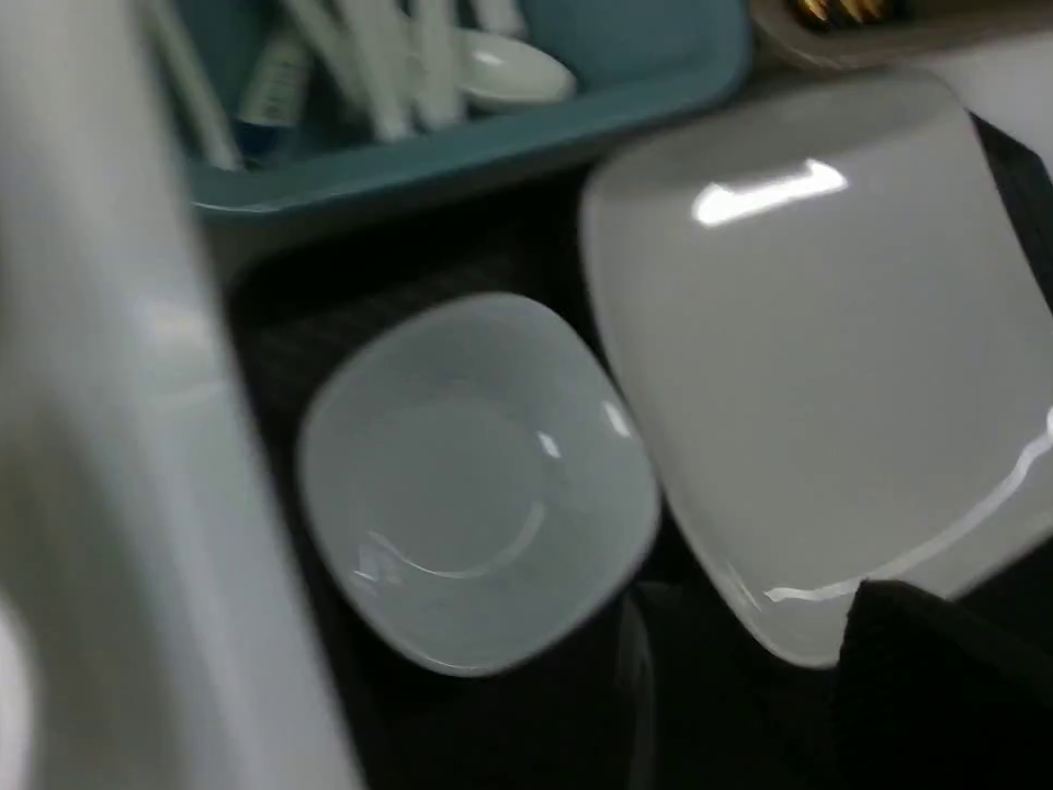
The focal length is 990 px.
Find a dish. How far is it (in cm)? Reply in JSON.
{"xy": [478, 484], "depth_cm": 36.3}
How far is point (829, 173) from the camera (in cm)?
45.2
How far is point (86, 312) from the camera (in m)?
0.195
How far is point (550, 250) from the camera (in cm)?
40.0
